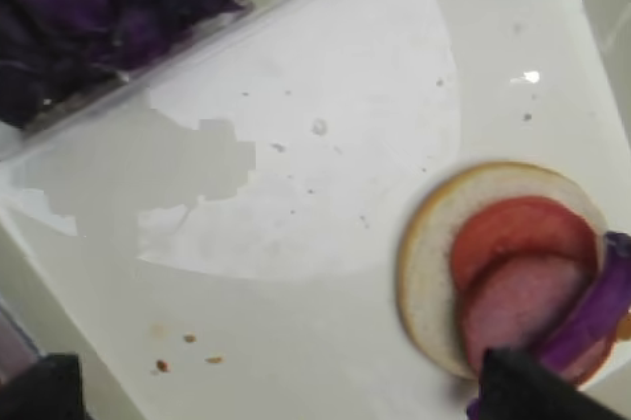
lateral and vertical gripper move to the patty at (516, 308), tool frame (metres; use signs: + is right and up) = [0.091, -0.042]
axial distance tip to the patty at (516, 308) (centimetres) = 12.0
